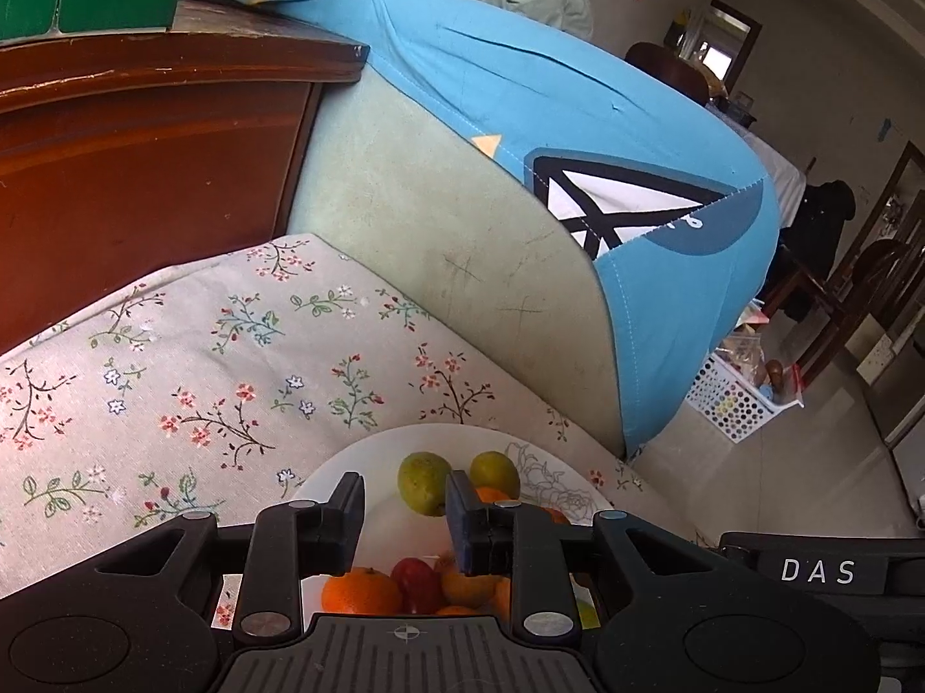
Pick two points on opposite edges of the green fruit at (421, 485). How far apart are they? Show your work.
Actual size ≈ 2.9 cm
Edge pixels: (417, 512), (427, 452)
Size in the image = √((427 − 417)² + (512 − 452)²) = 61 px
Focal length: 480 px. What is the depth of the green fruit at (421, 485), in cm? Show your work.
Depth = focal length × actual size ÷ size in the image = 480 × 2.9 ÷ 61 = 22.8 cm
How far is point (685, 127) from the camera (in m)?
0.207
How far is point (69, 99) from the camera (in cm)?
15.7
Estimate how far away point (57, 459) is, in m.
0.184
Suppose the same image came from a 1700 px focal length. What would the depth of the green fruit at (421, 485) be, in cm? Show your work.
Depth = focal length × actual size ÷ size in the image = 1700 × 2.9 ÷ 61 = 80.8 cm
